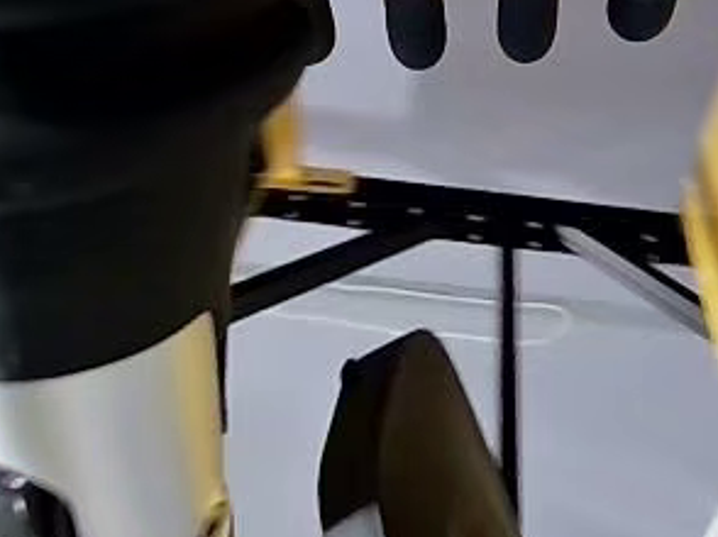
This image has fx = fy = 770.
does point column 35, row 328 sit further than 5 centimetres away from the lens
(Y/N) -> Y
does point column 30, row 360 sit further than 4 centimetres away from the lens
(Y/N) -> Y
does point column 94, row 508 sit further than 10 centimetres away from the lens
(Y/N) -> N
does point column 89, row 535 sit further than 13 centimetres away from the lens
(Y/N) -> N
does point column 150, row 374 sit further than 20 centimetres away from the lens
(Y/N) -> N
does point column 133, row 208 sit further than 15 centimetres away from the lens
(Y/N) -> N
